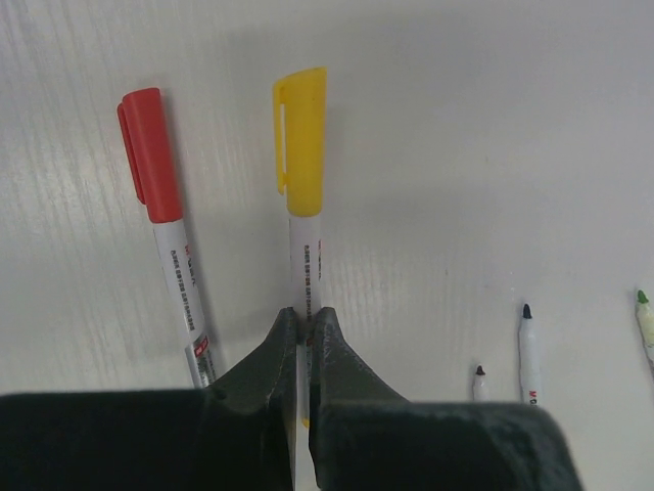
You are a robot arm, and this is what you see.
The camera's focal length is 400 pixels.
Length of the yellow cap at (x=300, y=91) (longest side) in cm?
4
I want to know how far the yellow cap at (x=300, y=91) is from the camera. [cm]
10
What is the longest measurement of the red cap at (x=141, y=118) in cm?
4
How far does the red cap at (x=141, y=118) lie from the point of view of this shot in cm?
12
